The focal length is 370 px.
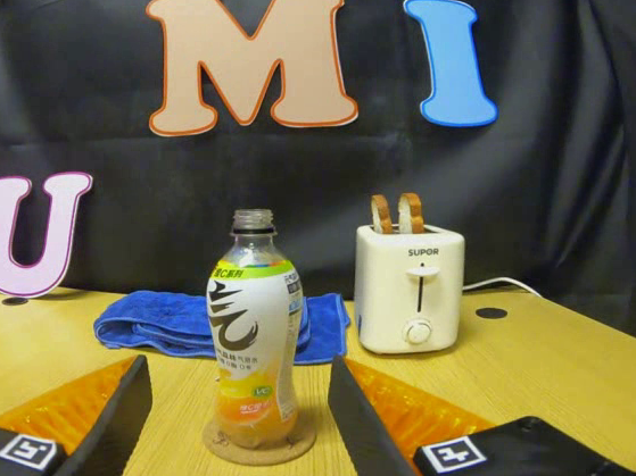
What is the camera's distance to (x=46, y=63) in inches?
20.54

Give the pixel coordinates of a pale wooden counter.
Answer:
(545, 378)

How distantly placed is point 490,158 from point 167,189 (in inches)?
24.58

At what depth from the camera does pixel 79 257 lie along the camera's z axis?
2.049ft

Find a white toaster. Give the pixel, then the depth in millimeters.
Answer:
(409, 287), 428 millimeters

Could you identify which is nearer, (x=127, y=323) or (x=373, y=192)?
(x=127, y=323)

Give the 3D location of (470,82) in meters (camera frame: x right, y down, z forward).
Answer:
(0.311, -0.327, 0.610)

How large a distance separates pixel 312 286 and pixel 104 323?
390mm

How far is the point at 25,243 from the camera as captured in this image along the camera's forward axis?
1.950 feet

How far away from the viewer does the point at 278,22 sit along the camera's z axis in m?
0.597

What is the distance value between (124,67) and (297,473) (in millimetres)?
763

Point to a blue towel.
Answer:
[158, 319]

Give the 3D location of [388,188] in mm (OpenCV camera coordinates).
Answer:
(134, -103, 672)

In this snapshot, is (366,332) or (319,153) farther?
(319,153)

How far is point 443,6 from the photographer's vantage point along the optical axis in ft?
1.886

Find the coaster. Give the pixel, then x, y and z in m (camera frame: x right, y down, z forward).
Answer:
(258,447), at (-0.039, 0.198, 0.255)

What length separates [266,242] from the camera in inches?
9.43

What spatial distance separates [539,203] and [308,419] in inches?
24.84

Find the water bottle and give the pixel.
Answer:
[255,333]

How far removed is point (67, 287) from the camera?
64.8cm

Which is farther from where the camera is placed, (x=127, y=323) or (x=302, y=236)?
(x=302, y=236)

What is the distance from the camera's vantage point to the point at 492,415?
0.295m
